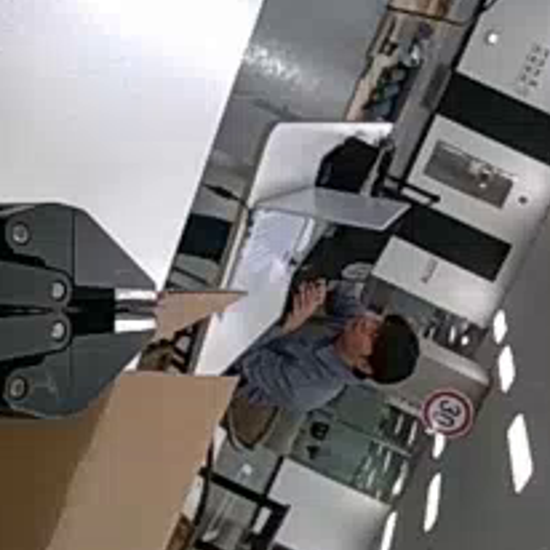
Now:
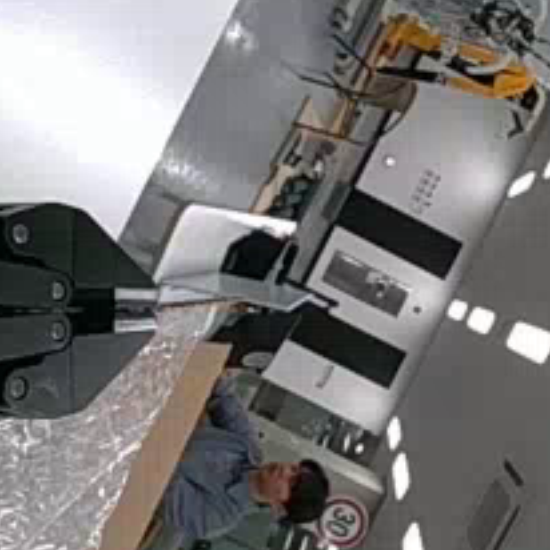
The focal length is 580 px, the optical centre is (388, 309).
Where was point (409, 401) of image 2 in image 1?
[514, 295]
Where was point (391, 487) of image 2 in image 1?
[496, 379]
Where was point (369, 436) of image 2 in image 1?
[475, 329]
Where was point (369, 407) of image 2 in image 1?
[474, 300]
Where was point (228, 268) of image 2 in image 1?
[322, 182]
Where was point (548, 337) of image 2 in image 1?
out of view
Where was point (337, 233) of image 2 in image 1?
[438, 122]
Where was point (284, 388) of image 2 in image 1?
[390, 283]
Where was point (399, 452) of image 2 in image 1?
[504, 345]
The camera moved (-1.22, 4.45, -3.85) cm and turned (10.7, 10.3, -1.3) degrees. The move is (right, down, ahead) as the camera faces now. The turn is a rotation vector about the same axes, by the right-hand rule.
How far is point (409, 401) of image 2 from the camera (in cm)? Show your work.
In image 1: (514, 295)
Lens distortion: small
Corrected for the turn = (514, 295) rotated by (-10.7, -10.3, 1.3) degrees = (408, 405)
Shift in y = 405 - 401 = 4 px, too small to triangulate
Depth by eye ~ 914.9 cm
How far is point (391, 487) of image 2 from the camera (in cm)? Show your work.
In image 1: (496, 379)
Lens distortion: small
Corrected for the turn = (496, 379) rotated by (-10.7, -10.3, 1.3) degrees = (390, 492)
Shift in y = 492 - 487 = 5 px, too small to triangulate
Depth by eye ~ 762.7 cm
